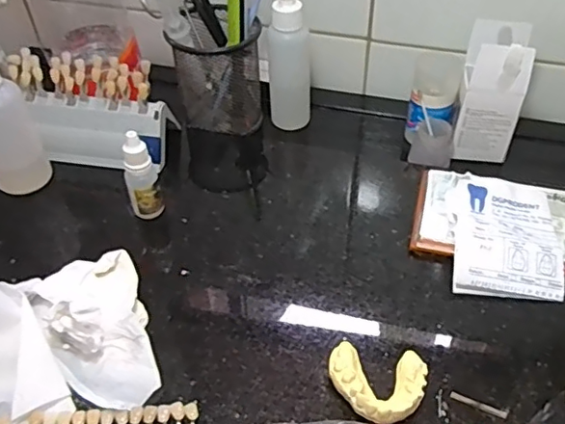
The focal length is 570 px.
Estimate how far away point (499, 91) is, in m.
0.494
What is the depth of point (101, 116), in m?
0.469
